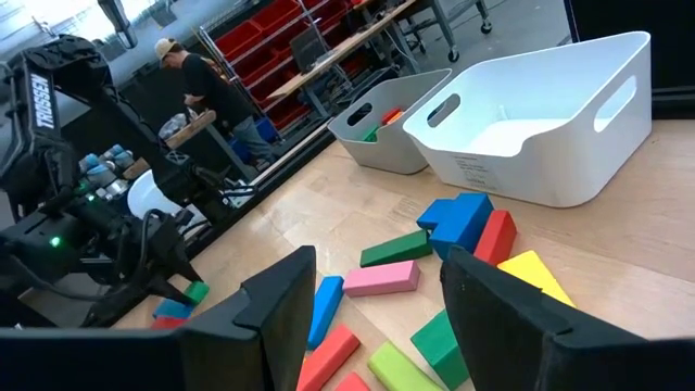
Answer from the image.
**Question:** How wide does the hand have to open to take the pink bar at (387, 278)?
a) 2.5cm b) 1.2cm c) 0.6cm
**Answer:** a

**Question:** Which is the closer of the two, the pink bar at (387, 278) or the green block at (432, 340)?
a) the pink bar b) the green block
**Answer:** b

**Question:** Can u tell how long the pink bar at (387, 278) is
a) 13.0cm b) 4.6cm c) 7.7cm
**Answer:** c

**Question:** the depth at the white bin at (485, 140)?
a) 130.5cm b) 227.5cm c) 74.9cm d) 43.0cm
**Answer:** d

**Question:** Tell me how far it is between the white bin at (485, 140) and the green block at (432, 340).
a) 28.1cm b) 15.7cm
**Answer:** a

